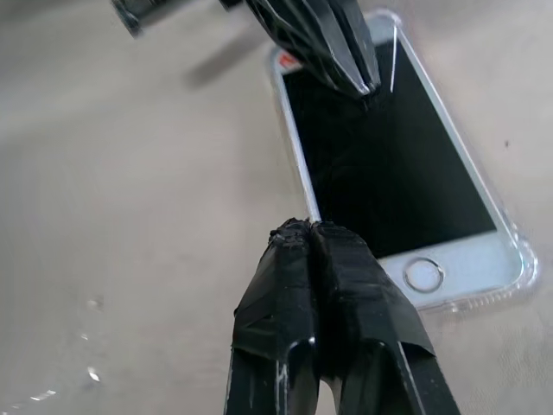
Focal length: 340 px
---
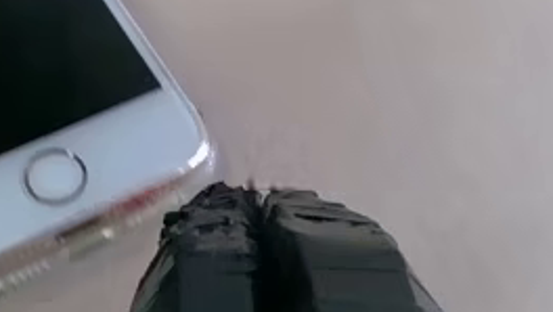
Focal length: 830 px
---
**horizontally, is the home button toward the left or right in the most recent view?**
left

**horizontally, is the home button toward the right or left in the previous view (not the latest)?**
right

